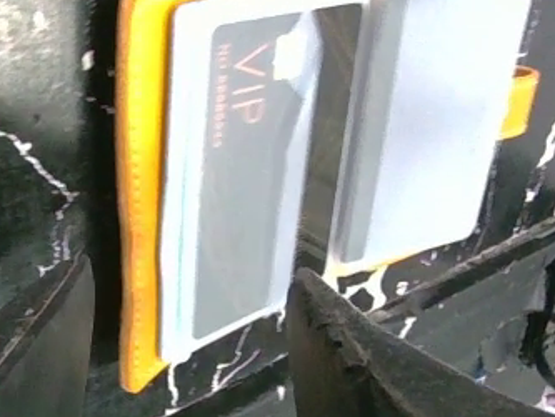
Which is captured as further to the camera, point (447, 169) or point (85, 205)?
point (447, 169)

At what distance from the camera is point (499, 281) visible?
360mm

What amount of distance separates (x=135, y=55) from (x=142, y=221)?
3.9cm

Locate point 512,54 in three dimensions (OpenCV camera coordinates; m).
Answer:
(0.075, -0.050, 0.240)

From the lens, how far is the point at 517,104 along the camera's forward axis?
255mm

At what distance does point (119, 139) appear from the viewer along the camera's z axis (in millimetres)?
153

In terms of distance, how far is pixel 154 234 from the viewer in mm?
168

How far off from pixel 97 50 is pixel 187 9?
21 millimetres

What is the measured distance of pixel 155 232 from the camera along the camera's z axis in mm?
168

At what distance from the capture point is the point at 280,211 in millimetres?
196

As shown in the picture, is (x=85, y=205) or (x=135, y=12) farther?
(x=85, y=205)

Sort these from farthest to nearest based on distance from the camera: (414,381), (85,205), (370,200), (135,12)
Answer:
(370,200) → (85,205) → (135,12) → (414,381)

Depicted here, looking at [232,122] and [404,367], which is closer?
[404,367]

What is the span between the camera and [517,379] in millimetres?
432

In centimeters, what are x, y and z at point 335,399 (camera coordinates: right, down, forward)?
(0.7, 2.5, 9.8)

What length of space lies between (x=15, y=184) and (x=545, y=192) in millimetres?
271

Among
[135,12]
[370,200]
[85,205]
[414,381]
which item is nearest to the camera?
[414,381]

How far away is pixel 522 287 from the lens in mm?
383

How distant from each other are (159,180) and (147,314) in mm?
35

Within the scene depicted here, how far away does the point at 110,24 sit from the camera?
0.149 metres

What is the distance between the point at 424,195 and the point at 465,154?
2.1 centimetres

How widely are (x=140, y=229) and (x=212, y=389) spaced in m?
0.083

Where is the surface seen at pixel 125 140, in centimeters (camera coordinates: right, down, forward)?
(-3.3, -1.4, 15.2)
